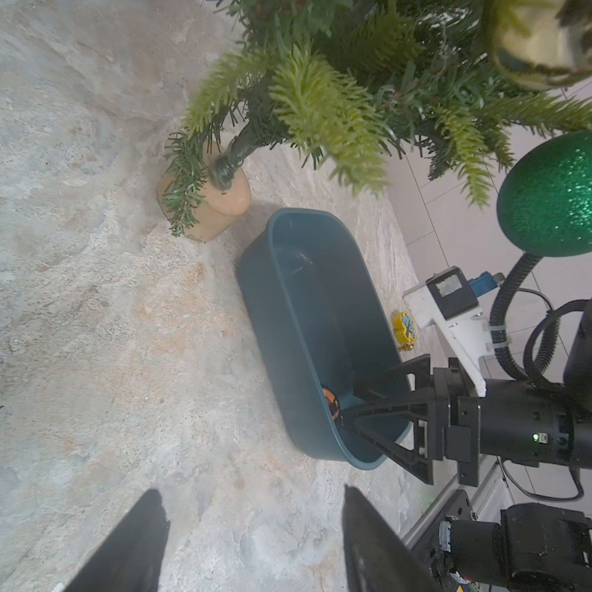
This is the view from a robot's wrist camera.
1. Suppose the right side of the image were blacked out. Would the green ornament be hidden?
yes
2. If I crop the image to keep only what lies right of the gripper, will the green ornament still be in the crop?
yes
